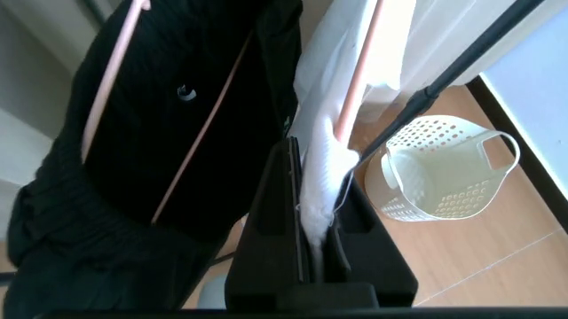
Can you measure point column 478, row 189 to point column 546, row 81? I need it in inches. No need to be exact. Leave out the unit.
25
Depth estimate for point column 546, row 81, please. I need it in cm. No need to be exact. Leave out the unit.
122
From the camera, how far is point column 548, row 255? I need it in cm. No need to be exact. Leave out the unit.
123
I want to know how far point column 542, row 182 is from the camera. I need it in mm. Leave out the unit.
1323
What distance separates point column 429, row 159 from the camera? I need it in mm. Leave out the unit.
1255
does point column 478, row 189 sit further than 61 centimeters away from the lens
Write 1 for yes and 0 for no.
1
